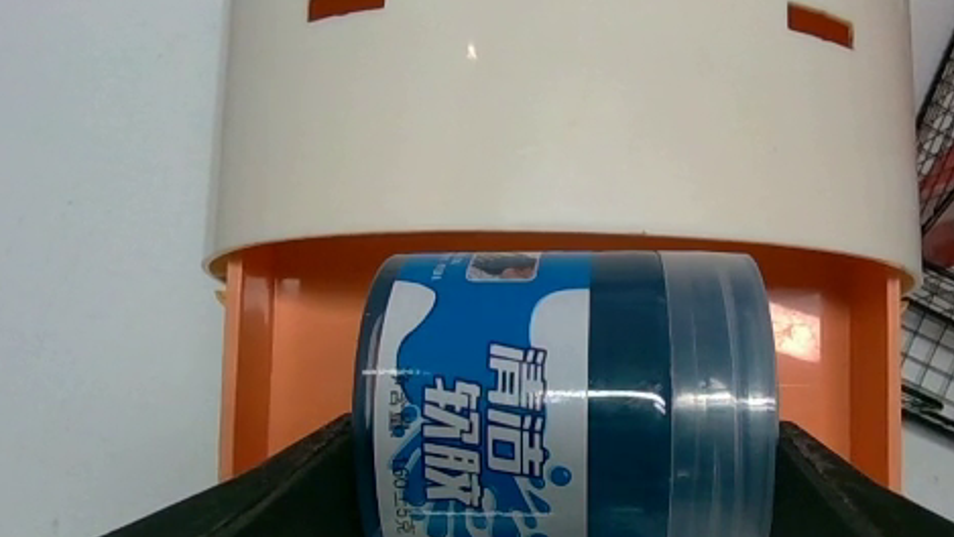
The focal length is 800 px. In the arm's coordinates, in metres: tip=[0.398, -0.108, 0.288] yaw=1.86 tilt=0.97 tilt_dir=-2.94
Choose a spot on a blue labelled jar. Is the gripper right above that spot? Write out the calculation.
Blue labelled jar: at (568, 411)
Spot straight below the gripper: (568, 437)
Gap right in the picture ≈ -0.003 m
Gap up in the picture ≈ 0.005 m
Picture right, in the arm's axes = (cos(yaw), sin(yaw)) = (cos(1.86), sin(1.86)) = (-0.285, 0.958)
Picture up, in the arm's axes = (-sin(yaw), cos(yaw)) = (-0.958, -0.285)
Move = gap right × picture right + gap up × picture up = -0.003 × (-0.285, 0.958) + 0.005 × (-0.958, -0.285) = (-0.004, -0.004) m
Goal = tip + move = (0.398, -0.108) + (-0.004, -0.004) = (0.394, -0.112) m
Distance to move = √((-0.004)² + (-0.004)²) = 0.006 m
Lined up (within 0.02 m)? 0.006 < 0.02, so yes
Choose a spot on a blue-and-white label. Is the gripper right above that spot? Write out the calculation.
Blue-and-white label: at (483, 348)
Spot straight below the gripper: (568, 437)
Gap right in the picture ≈ -0.015 m
Gap up in the picture ≈ 0.015 m
Picture right, in the arm's axes = (cos(yaw), sin(yaw)) = (cos(1.86), sin(1.86)) = (-0.285, 0.958)
Picture up, in the arm's axes = (-sin(yaw), cos(yaw)) = (-0.958, -0.285)
Move = gap right × picture right + gap up × picture up = -0.015 × (-0.285, 0.958) + 0.015 × (-0.958, -0.285) = (-0.010, -0.019) m
Goal = tip + move = (0.398, -0.108) + (-0.010, -0.019) = (0.388, -0.127) m
Distance to move = √((-0.010)² + (-0.019)²) = 0.021 m
Lined up (within 0.02 m)? 0.021 ≥ 0.02, so no
